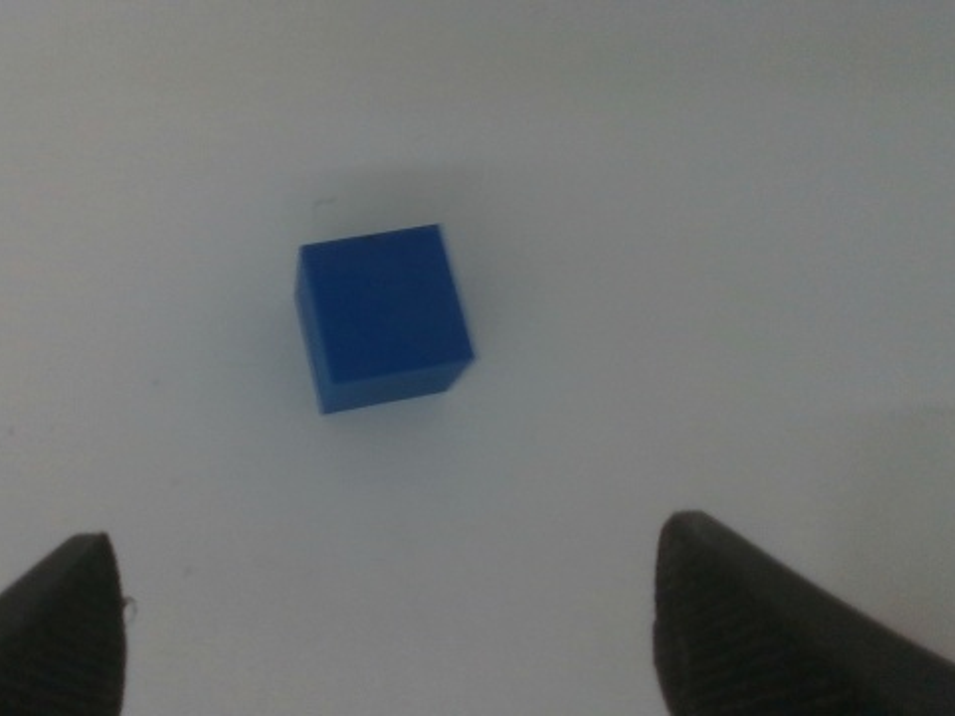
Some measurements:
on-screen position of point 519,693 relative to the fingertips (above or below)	below
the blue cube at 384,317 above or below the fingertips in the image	above
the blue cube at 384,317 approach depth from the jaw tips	7.6 in
